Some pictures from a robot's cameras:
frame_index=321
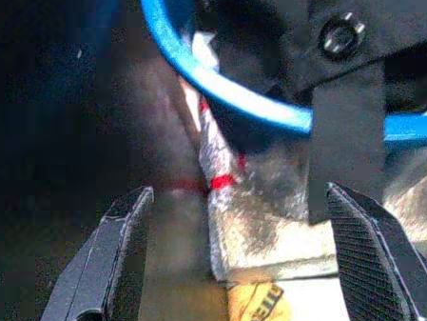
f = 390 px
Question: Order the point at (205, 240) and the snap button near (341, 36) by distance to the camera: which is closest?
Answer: snap button near (341, 36)

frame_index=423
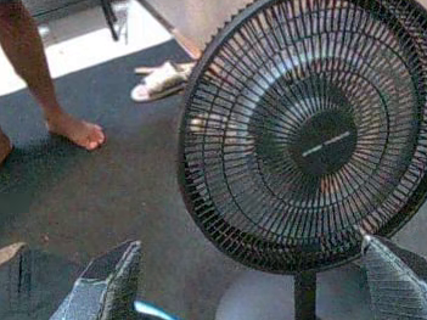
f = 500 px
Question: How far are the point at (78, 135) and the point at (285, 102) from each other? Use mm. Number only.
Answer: 910

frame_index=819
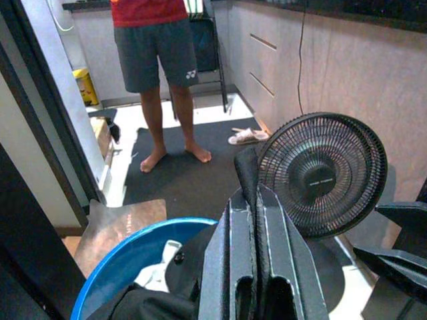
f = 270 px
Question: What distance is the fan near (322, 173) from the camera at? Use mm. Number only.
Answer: 667

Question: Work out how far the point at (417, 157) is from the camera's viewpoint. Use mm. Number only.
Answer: 645

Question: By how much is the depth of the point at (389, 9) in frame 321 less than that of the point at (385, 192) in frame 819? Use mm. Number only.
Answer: 578

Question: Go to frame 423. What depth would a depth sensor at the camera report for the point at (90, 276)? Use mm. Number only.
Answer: 90

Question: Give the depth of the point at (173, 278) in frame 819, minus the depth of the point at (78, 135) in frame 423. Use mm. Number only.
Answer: -931

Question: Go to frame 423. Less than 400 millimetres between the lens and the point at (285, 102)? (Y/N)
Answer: N.

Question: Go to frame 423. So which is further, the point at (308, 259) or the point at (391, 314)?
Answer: point at (308, 259)

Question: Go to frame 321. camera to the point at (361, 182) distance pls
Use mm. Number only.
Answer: 196

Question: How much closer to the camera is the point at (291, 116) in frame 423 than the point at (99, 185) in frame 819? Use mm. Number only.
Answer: 684

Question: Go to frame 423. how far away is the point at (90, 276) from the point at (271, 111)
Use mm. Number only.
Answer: 460

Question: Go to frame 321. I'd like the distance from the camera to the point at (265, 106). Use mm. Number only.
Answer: 215

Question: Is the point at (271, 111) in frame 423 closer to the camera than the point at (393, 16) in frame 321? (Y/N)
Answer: N.

